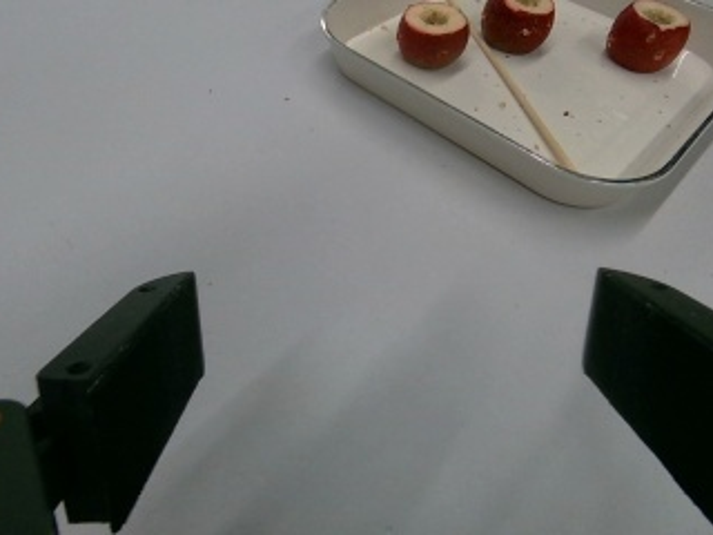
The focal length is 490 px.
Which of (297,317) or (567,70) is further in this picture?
(567,70)

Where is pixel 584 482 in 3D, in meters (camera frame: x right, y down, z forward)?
(0.055, 0.052, 0.118)

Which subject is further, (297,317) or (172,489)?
(297,317)

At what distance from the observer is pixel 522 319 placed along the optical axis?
0.144 m

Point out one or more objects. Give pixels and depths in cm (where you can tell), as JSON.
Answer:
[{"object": "cored red fruits", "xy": [518, 23]}, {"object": "skewer", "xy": [526, 105], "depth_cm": 19.8}, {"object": "tray", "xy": [580, 186], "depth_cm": 15.6}]

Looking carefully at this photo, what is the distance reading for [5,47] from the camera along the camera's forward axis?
0.691 feet

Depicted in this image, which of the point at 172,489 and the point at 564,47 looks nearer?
the point at 172,489

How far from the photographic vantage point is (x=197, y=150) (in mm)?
178

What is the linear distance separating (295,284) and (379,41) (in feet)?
0.450

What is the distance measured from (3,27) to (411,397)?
0.250 m

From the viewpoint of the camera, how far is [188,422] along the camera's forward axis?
120 mm

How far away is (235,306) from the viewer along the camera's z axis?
141 mm

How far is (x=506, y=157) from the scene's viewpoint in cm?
16.8

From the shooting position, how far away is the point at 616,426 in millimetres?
127

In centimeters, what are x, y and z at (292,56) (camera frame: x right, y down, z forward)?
(-2.9, -9.5, 21.6)

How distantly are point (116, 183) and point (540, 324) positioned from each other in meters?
0.147

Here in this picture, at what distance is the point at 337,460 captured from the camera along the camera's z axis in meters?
0.117

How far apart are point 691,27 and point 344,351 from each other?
231 millimetres
